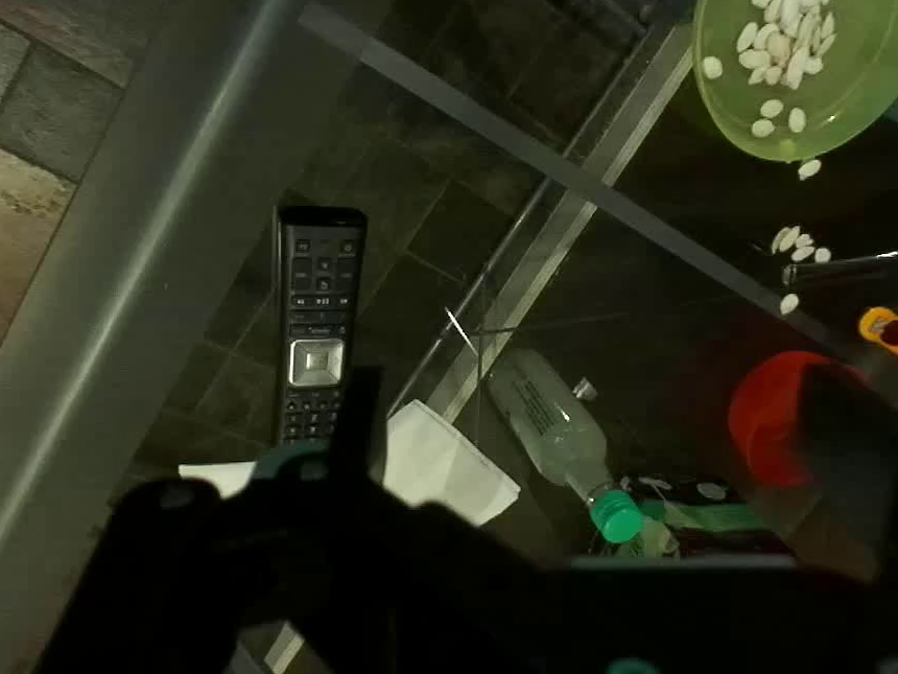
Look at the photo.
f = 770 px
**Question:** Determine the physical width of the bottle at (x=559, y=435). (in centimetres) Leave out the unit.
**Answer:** 4.7

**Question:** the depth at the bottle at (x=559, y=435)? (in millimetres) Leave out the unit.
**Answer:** 475

